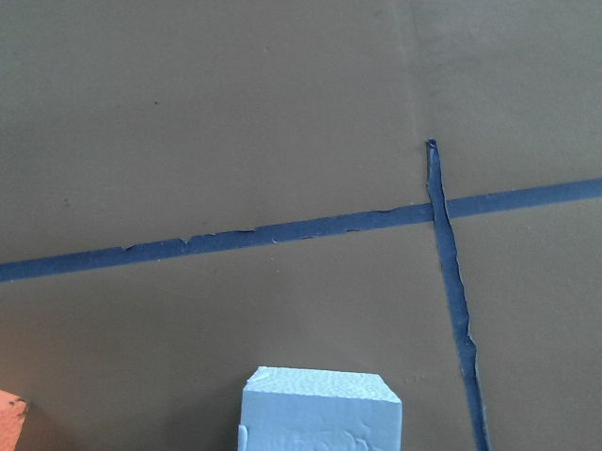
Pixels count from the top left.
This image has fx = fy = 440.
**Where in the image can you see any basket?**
Not in the image

**what's the real distance the spot at pixel (76,405) to the spot at pixel (324,84)**
211 mm

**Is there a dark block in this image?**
No

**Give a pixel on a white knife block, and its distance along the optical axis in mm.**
Not in view

**How far is the spot at pixel (351,72) from me, looking through this camera?**
241 mm

